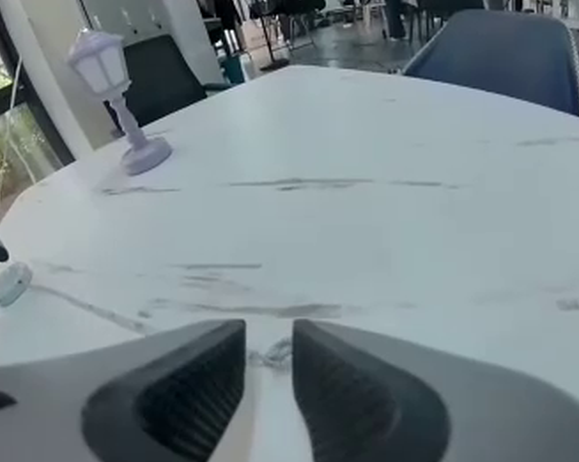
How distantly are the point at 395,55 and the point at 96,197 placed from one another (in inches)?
117.50

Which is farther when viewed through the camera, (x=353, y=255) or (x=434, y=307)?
(x=353, y=255)

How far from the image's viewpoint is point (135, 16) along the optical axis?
1.175 m

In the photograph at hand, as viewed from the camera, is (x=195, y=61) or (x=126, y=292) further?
(x=195, y=61)

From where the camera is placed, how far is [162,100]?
1.092 metres

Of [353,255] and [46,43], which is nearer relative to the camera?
[353,255]

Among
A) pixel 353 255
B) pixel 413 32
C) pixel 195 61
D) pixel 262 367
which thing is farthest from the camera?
pixel 413 32

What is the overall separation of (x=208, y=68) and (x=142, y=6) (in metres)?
0.868

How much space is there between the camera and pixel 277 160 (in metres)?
0.256

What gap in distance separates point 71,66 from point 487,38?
0.761m

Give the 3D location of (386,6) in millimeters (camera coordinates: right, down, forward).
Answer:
(1228, -2623, 2433)

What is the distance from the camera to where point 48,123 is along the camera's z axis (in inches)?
51.19

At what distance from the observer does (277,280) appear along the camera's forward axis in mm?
156

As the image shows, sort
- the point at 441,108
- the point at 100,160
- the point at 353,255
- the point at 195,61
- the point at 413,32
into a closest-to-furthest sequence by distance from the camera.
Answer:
1. the point at 353,255
2. the point at 441,108
3. the point at 100,160
4. the point at 195,61
5. the point at 413,32

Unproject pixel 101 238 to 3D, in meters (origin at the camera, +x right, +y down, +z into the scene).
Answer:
(-0.180, 0.012, 0.225)

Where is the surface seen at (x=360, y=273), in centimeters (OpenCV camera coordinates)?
(3.9, 2.4, 14.7)

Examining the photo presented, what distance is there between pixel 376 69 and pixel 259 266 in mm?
2503

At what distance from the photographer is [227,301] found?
0.152 metres

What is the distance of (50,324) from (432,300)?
254 mm

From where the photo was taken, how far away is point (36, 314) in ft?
0.546

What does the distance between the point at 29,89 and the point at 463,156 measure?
2.193 metres

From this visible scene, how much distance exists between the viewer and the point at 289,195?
0.210 m

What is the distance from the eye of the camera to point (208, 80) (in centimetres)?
205.1
